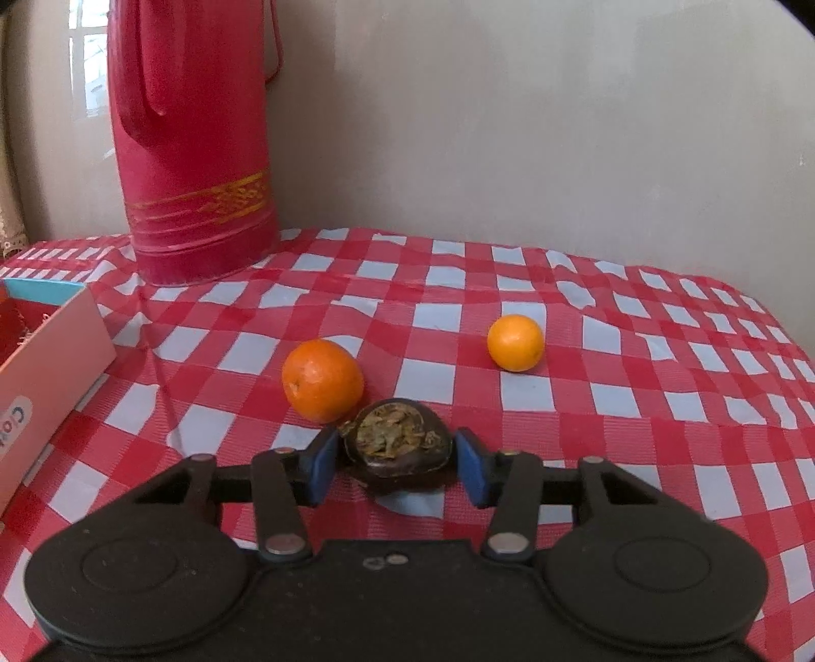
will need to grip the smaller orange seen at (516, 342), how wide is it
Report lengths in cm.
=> Close to 3.3cm.
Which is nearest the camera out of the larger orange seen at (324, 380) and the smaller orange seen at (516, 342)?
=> The larger orange is nearer the lens.
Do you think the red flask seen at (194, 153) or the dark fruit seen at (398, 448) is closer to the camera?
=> The dark fruit is in front.
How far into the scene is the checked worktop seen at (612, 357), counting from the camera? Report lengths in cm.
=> Roughly 22.0cm.
